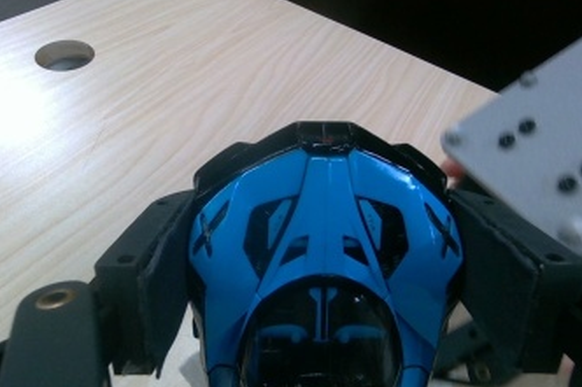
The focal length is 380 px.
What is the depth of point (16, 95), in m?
0.305
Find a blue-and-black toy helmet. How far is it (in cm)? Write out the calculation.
Location: (326, 247)
Opposite edges: (190, 262), (461, 259)
Apparent size = √((461 − 190)² + (262 − 259)²) = 271 px
True size ≈ 5.9 cm
Distance from the camera = focal length × true size / apparent size = 380 × 5.9 / 271 = 8.3 cm
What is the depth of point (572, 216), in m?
0.109
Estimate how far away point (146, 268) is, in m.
0.068
